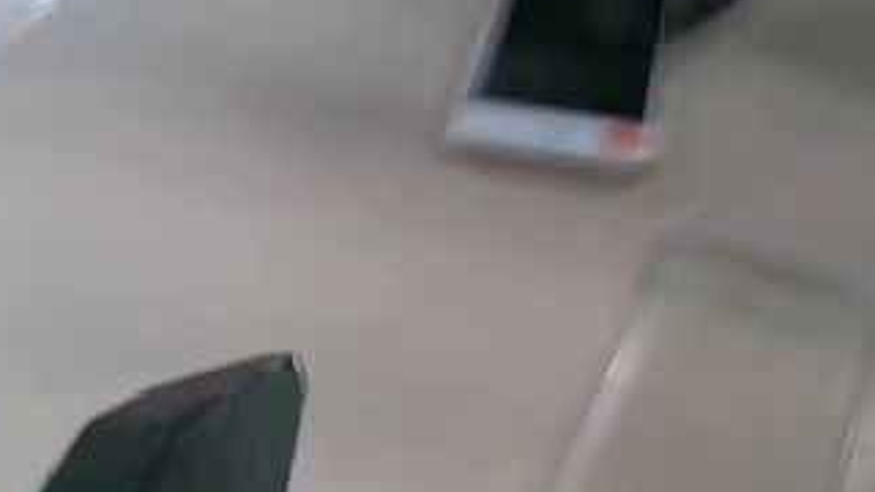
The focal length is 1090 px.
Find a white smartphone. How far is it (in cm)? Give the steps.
Pixel: (561, 75)
Endpoints: (489, 29), (660, 49)
Span in pixels = √((660 − 489)² + (49 − 29)²) = 172 px
Physical span ≈ 5.2 cm
Depth = focal length × physical span ÷ span in pixels = 1090 × 5.2 ÷ 172 = 33.0 cm
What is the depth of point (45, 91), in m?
0.298
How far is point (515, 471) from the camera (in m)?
0.229
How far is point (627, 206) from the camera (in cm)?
28.2
